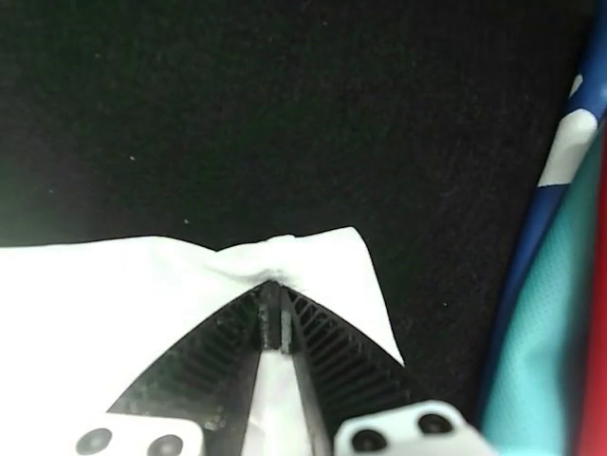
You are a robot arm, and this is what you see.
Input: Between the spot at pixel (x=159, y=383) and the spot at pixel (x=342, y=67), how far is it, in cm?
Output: 11.0 cm
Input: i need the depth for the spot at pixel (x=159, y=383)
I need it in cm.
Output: 9.0 cm
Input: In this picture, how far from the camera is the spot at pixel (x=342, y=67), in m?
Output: 0.145 m
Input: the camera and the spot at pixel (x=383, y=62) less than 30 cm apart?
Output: Yes
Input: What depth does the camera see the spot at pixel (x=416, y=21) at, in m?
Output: 0.148 m
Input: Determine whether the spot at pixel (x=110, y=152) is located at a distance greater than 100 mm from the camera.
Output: Yes
